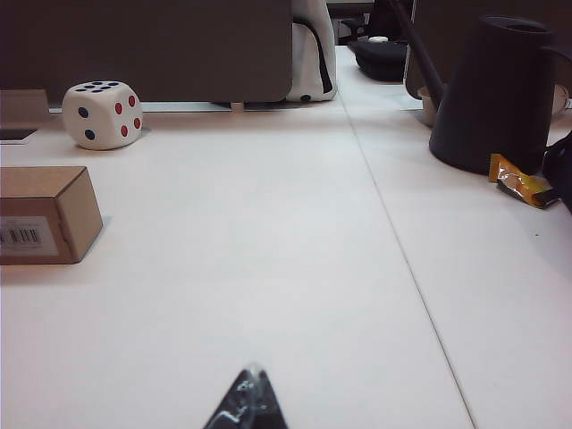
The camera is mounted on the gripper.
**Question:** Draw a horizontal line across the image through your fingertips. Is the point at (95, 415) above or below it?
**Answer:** below

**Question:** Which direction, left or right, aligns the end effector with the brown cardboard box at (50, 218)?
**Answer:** left

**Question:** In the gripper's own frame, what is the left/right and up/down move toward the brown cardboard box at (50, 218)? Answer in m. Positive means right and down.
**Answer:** (-0.196, 0.100)

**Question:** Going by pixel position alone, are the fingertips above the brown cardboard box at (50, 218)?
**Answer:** no

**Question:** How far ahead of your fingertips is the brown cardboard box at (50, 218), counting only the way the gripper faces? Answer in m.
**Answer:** 0.221

